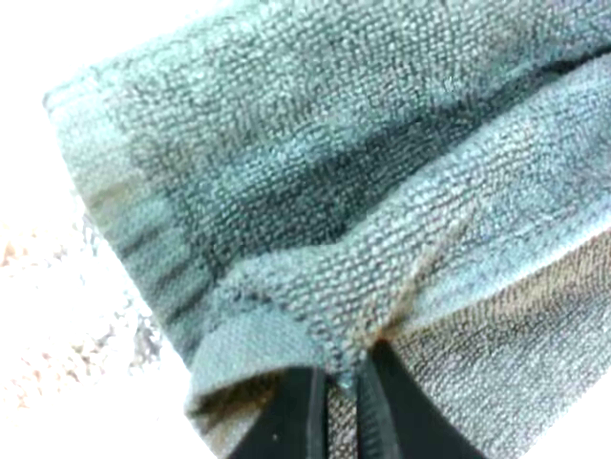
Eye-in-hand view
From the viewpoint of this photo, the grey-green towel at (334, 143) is 10.4 cm away.
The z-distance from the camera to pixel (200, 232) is 9.7 cm.
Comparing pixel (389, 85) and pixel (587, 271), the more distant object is pixel (587, 271).
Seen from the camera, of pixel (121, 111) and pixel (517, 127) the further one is pixel (517, 127).
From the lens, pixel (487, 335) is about 12.8 cm away.
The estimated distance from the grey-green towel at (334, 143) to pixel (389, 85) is 1.5 cm.
